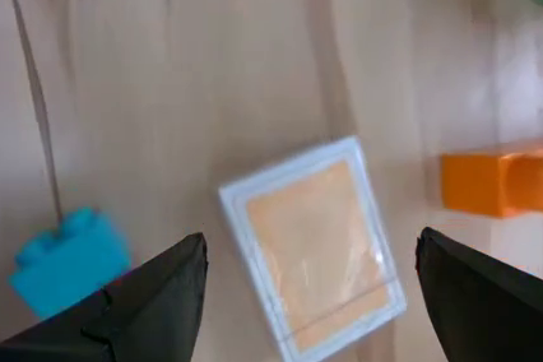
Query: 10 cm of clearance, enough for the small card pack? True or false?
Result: true
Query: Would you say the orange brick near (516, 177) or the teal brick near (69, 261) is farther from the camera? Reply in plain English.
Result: The orange brick.
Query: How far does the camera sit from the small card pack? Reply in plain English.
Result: Somewhere near 18.8 cm.
